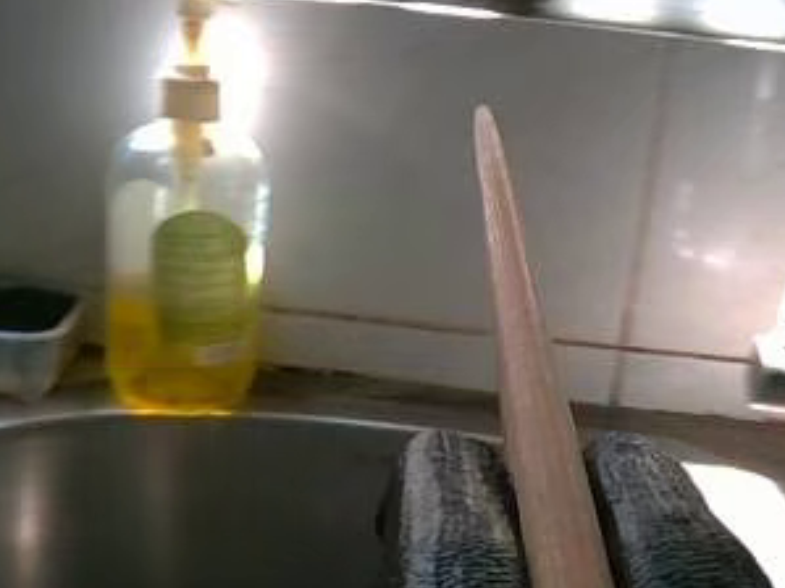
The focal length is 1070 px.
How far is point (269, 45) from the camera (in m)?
0.507
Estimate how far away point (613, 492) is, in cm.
8.4
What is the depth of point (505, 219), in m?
0.187
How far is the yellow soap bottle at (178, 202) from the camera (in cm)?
48.1
